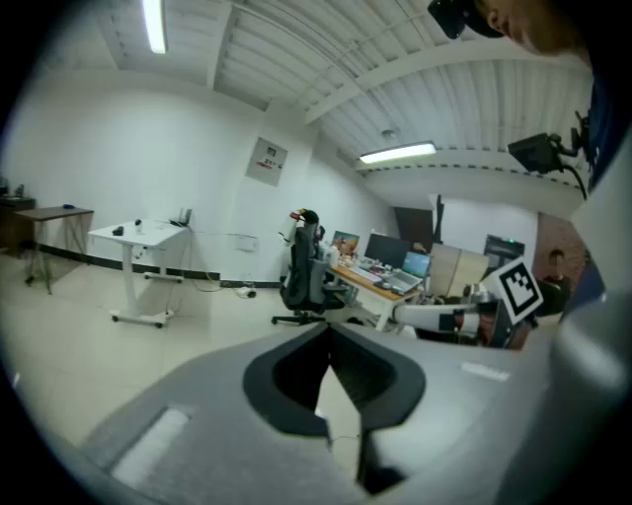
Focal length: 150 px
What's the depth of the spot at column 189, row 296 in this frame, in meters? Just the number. 1.293
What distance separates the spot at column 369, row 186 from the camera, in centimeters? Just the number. 332.8
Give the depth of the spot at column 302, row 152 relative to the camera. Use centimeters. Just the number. 195.7
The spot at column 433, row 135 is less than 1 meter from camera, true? no
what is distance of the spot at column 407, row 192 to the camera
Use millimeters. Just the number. 3040
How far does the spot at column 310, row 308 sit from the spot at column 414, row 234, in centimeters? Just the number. 440.5
